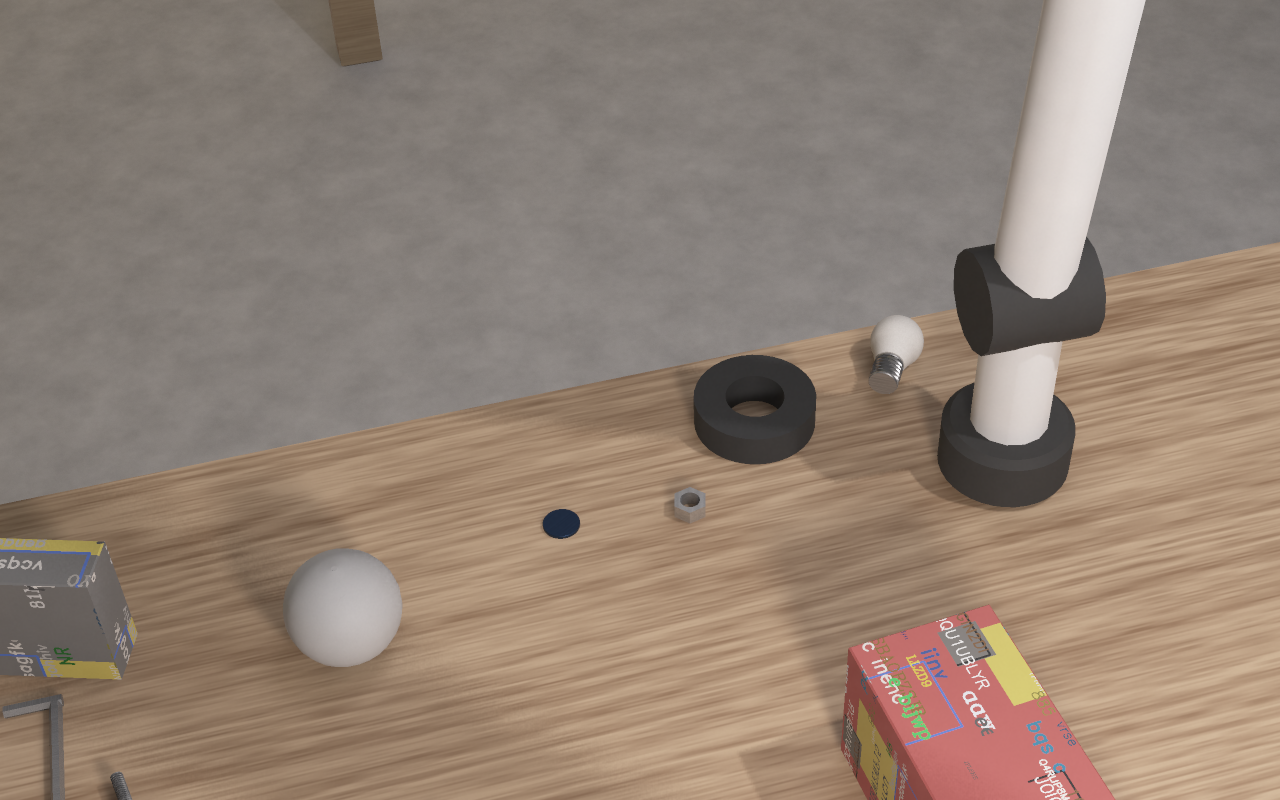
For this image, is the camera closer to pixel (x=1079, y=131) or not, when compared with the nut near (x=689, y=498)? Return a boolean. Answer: true
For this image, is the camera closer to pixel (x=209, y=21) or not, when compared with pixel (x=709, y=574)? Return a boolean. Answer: false
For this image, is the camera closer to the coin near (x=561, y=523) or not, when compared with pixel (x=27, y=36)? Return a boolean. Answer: true
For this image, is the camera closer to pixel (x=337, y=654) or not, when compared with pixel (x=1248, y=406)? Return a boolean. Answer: true
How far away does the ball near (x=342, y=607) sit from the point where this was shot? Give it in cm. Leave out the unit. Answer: 83.8
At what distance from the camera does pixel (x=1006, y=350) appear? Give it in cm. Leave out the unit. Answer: 87.1
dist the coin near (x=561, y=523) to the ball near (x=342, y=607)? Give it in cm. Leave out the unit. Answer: 14.2
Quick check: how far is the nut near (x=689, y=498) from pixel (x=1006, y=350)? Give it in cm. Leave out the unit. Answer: 18.4
